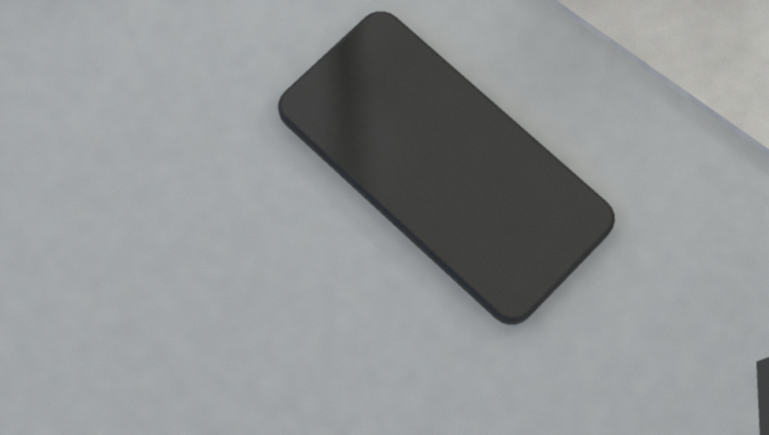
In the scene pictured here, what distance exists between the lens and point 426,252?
635 mm

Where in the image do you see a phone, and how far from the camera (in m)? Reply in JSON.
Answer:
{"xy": [447, 167], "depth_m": 0.645}

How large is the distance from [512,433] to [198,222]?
172 millimetres

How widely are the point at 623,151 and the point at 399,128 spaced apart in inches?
4.16

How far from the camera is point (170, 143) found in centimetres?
65.6

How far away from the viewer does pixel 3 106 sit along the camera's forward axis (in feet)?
2.17

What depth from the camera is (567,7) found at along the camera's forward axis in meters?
0.67

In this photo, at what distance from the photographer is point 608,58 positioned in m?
0.67

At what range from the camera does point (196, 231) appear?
2.110 ft

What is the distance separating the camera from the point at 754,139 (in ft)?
2.14

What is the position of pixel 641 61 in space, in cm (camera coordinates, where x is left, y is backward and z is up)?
(-12.2, -66.6, 7.4)

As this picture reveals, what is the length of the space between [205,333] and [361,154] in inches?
4.27

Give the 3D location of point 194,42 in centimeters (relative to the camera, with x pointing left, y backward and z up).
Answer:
(9.1, -67.3, 8.4)

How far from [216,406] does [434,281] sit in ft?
0.37

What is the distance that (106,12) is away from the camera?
67.8cm
